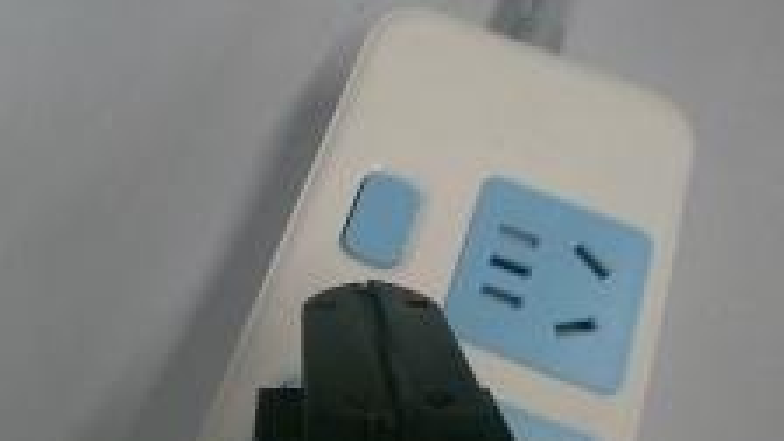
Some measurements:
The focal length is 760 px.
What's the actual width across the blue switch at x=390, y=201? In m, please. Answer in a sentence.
The blue switch at x=390, y=201 is approximately 0.011 m in width.
